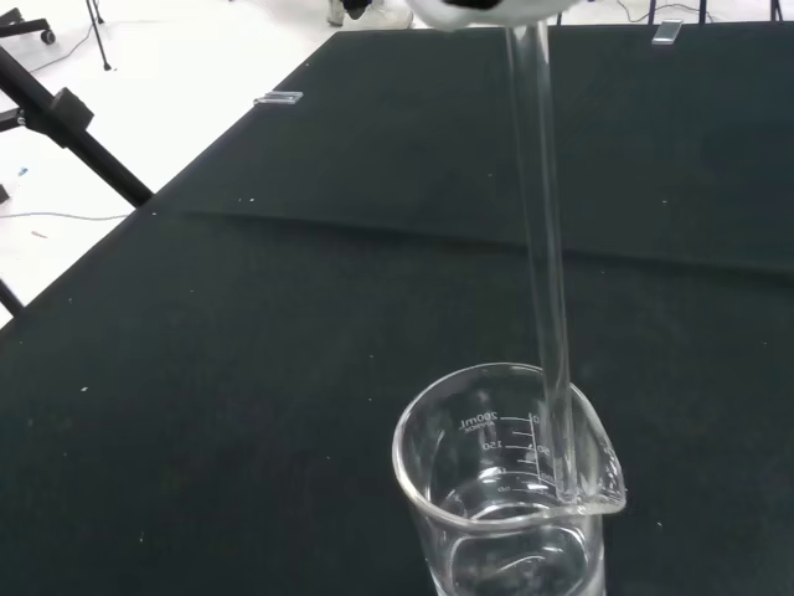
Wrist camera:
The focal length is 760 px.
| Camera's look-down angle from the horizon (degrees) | 39° |
